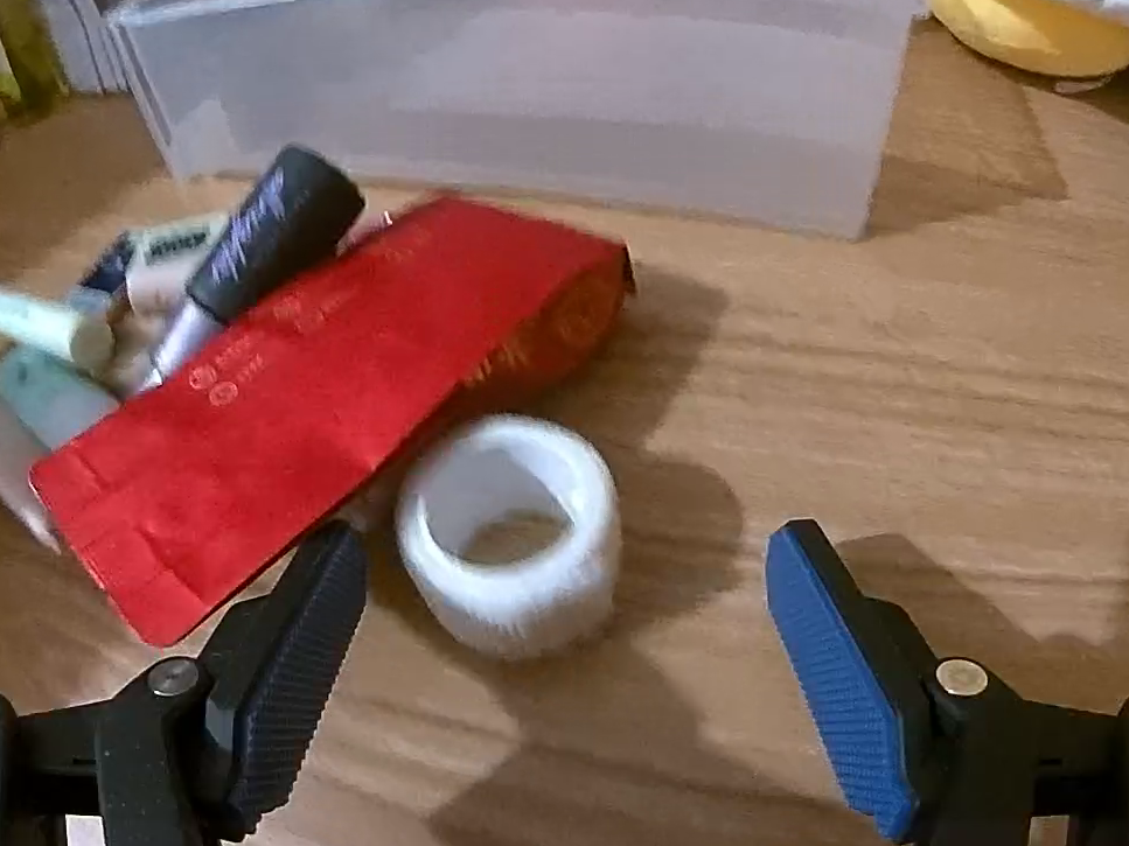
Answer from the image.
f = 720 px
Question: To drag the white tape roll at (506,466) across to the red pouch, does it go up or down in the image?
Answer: up

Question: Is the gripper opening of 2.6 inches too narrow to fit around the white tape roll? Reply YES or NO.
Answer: NO

